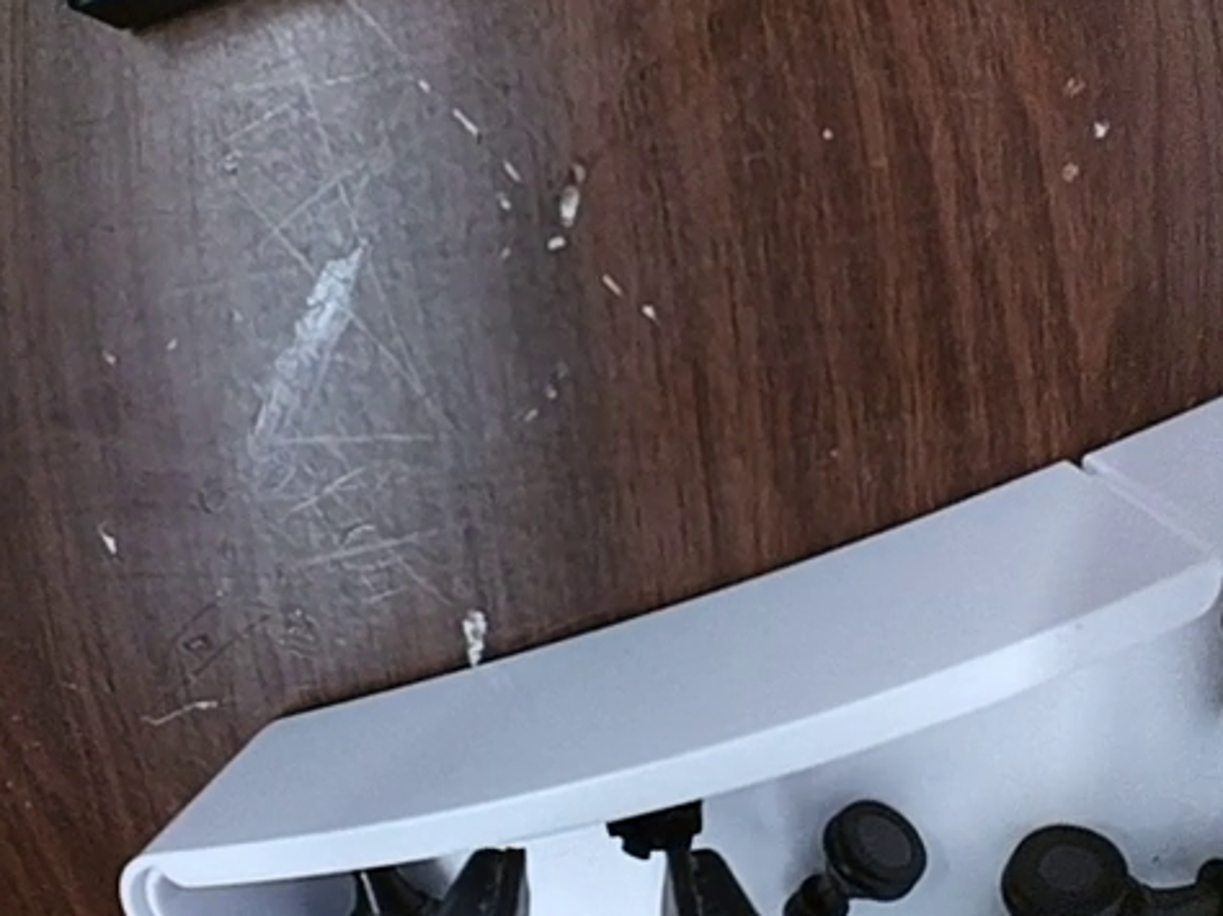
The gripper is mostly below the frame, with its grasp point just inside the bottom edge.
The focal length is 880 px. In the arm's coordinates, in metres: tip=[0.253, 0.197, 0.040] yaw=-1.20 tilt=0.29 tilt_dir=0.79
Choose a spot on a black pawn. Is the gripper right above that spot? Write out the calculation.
Black pawn: at (873, 850)
Going straight down, the gripper lands at: (609, 813)
Offset right in the image ≈ 0.037 m
Offset up in the image ≈ -0.008 m
Image right, in the arm's axes = (cos(yaw), sin(yaw)) = (cos(-1.20), sin(-1.20)) = (0.362, -0.932)
Image up, in the arm's axes = (-sin(yaw), cos(yaw)) = (0.932, 0.362)
Move = offset right × image right + offset up × image up = 0.037 × (0.362, -0.932) + (-0.008) × (0.932, 0.362) = (0.006, -0.037) m
New position = tip + move = (0.253, 0.197) + (0.006, -0.037) = (0.259, 0.160) m
Length of the move = √(0.006² + (-0.037)²) = 0.037 m
Lined up (within 0.02 m)? 0.037 ≥ 0.02, so no
